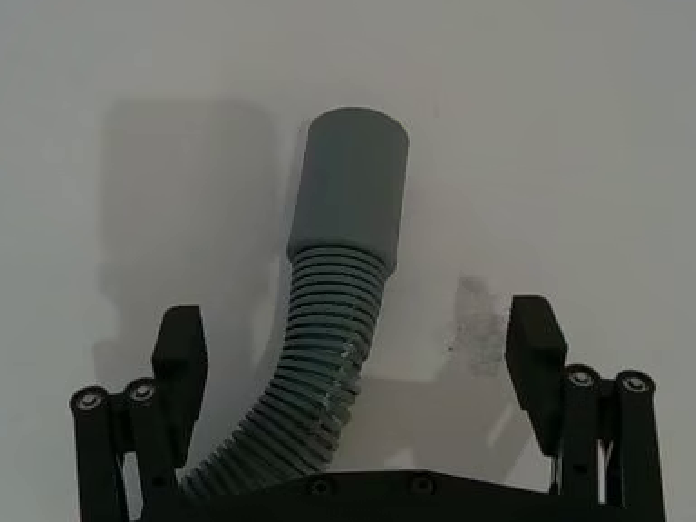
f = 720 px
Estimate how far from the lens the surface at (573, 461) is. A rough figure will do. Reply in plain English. Close to 14 centimeters.
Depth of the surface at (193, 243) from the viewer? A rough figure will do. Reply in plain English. Depth: 19 centimeters.
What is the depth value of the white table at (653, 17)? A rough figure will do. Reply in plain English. 22 centimeters.
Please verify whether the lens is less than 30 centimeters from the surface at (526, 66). yes
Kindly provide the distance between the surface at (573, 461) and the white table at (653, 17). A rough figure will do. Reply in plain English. It's about 15 centimeters.
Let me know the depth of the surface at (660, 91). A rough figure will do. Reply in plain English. I'd say 21 centimeters.
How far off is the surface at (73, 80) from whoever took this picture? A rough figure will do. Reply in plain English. The camera is 20 centimeters from the surface at (73, 80).
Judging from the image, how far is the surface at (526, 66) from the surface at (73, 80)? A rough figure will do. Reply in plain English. roughly 13 centimeters
